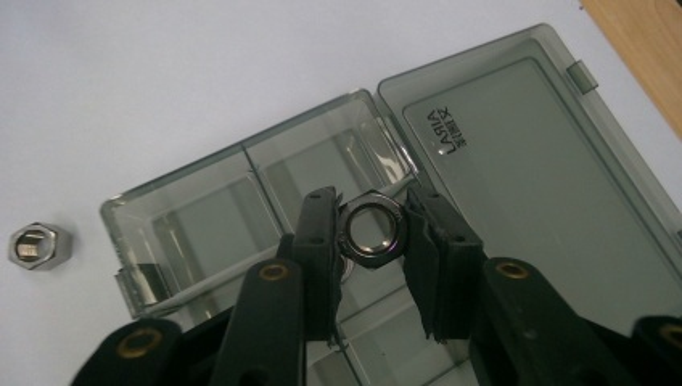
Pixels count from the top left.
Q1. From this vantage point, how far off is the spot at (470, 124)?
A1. About 19.5 cm

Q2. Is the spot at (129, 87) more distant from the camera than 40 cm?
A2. No

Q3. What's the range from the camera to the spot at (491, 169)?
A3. About 19.4 cm

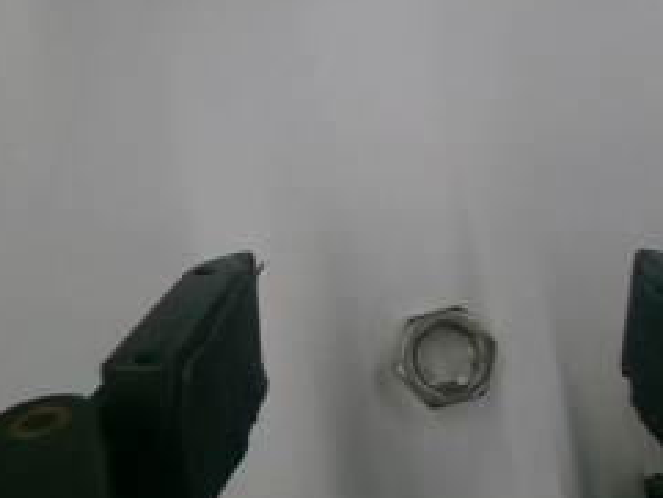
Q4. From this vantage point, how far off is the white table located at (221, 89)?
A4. About 14.8 cm

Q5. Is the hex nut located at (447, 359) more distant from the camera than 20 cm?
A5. No

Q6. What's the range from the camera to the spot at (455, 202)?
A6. About 14.1 cm

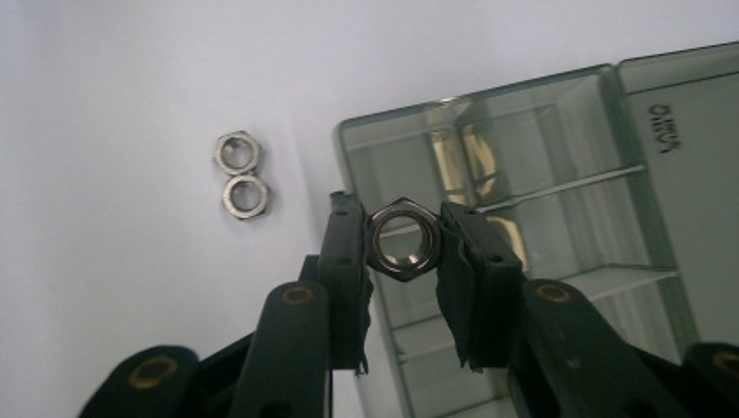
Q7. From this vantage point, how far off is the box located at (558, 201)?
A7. About 20.1 cm

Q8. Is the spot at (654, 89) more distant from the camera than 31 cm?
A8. No

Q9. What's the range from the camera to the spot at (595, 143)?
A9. About 20.3 cm

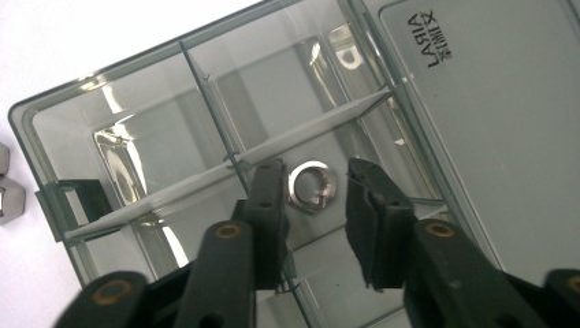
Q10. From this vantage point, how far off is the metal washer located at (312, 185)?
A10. About 14.6 cm

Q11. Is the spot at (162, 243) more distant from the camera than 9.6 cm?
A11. Yes

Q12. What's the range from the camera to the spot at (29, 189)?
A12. About 13.9 cm

